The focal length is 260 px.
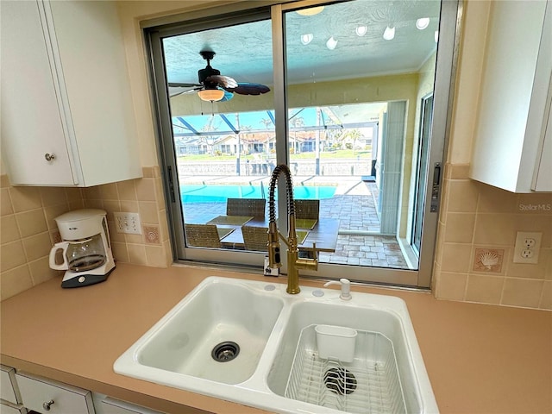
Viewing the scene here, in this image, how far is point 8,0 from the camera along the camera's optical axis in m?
0.82

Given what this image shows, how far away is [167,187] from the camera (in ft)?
4.18

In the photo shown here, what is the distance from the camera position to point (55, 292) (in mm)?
1116

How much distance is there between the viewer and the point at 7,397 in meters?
0.85

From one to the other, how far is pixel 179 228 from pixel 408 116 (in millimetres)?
1487

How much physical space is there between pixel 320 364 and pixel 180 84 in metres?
1.41

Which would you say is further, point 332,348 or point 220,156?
point 220,156

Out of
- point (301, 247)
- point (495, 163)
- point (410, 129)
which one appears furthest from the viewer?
point (410, 129)

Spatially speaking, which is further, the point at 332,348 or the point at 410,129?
the point at 410,129

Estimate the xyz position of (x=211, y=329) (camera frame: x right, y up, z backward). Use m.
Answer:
(-0.27, -0.52, -1.09)

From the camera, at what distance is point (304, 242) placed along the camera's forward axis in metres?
1.29

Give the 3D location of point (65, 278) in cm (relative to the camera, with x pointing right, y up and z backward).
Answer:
(-94, -32, -116)

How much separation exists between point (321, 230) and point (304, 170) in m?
0.33

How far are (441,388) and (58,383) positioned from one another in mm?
1040

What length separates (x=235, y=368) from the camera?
915 millimetres

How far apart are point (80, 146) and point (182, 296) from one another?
67 cm

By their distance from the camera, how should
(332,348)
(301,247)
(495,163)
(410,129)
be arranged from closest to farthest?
(495,163), (332,348), (301,247), (410,129)

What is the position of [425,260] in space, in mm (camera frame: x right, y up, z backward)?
(585, -211, -1012)

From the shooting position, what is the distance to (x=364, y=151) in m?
1.41

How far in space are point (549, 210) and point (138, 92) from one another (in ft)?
5.20

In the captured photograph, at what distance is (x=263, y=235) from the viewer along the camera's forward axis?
1321 millimetres

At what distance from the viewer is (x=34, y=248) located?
1150 millimetres

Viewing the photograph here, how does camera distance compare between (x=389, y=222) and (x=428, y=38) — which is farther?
(x=389, y=222)
